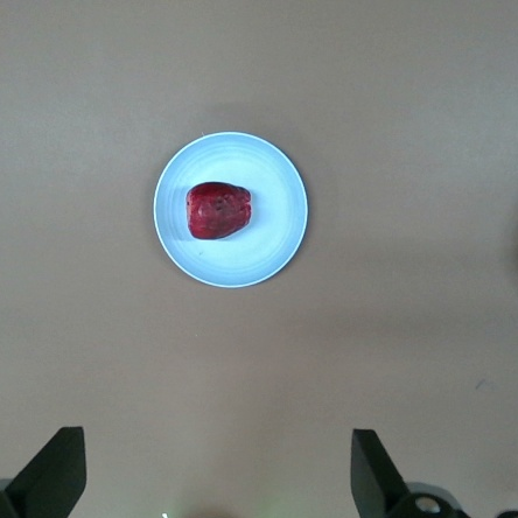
If you rescaled a life-size picture of the dark red apple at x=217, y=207 to the real size of the blue plate at x=240, y=259, would it get smaller? Answer: no
Is it a mistake to think the blue plate at x=240, y=259 is smaller in real life than the dark red apple? Answer: yes
